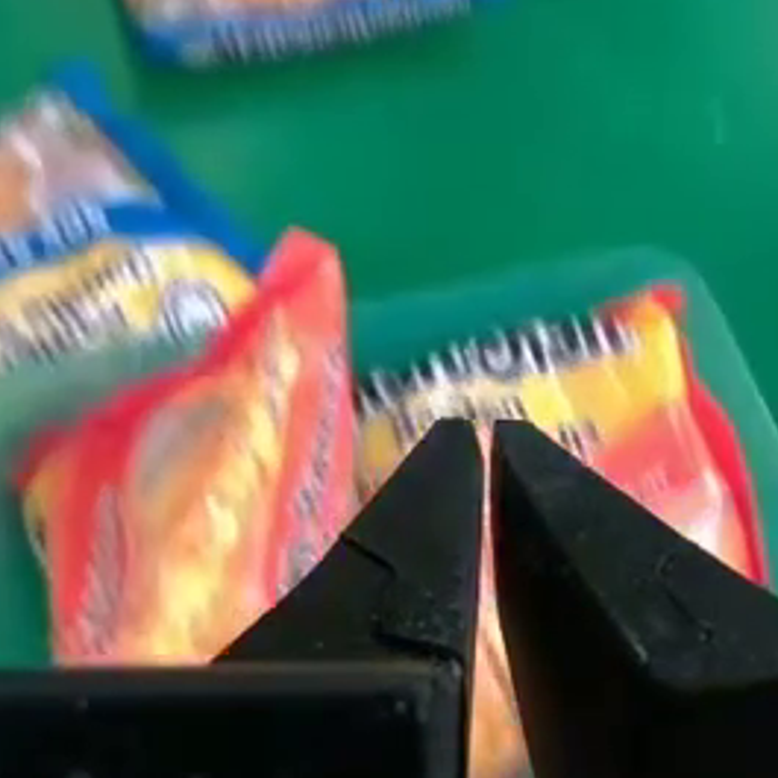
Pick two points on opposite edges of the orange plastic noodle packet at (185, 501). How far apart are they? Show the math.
Real span ~ 8.1 cm
Endpoints: (50, 619), (347, 362)
Span in the image = sqrt((347 - 50)**2 + (619 - 362)**2) = 393 px
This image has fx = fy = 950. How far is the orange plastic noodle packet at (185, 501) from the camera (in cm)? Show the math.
Depth = focal length * real span / span in the image = 950 * 8.1 / 393 = 19.6 cm
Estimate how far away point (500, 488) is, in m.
0.091
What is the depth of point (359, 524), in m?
0.078
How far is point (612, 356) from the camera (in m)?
0.240
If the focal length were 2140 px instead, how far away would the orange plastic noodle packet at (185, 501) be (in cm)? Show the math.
Depth = focal length * real span / span in the image = 2140 * 8.1 / 393 = 44.1 cm
